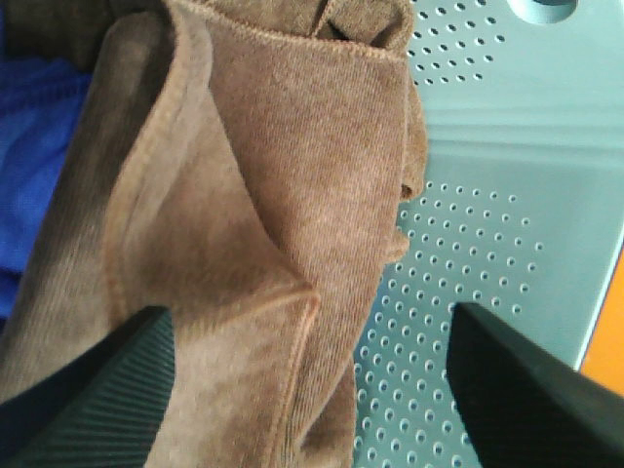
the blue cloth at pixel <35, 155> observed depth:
15.0 centimeters
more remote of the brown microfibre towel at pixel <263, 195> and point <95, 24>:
the brown microfibre towel at pixel <263, 195>
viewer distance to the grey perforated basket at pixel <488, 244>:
24.6 centimeters
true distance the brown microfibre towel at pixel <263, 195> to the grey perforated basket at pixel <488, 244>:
11.8 centimeters
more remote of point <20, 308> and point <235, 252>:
point <235, 252>
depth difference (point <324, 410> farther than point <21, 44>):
5.0 centimeters
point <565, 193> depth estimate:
22.8 centimeters
